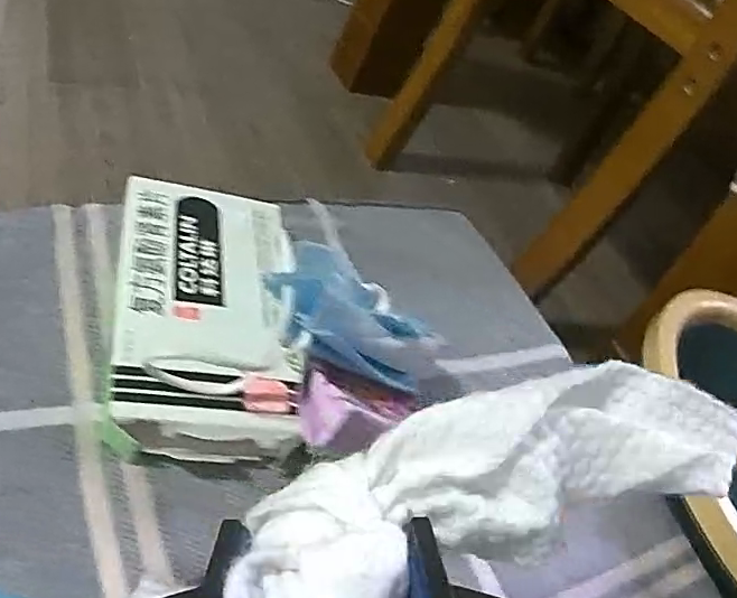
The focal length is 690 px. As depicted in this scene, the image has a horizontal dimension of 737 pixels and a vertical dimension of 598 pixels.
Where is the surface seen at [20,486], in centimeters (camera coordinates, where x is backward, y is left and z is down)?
(-19.3, 11.0, 5.7)

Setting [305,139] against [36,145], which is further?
[305,139]

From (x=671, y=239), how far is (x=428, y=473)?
1.175 m

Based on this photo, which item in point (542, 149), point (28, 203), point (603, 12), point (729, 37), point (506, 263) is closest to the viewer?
point (729, 37)

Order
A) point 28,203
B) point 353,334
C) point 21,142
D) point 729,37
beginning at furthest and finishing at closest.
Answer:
point 21,142, point 28,203, point 729,37, point 353,334

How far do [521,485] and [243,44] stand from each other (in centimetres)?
103.4

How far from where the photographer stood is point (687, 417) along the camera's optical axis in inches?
5.36

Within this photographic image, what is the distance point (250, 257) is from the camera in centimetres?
28.3

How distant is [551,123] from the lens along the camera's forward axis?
1310 millimetres

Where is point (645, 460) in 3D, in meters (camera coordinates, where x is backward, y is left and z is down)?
(-0.132, -0.058, 0.032)

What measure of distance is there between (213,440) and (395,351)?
0.237 feet

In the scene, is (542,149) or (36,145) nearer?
(36,145)

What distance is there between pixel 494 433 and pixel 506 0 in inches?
70.62

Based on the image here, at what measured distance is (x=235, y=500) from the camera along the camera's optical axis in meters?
0.223

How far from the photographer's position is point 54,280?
0.839 ft

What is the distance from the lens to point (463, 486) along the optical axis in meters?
0.120

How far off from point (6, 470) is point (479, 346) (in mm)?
220

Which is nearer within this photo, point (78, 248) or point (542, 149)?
point (78, 248)

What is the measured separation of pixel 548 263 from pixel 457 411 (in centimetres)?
55.6

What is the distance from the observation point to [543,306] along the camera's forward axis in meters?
0.843

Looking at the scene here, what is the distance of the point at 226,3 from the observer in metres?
1.136

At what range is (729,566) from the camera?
0.262 metres

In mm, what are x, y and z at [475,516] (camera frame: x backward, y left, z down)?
(-118, -20, 39)
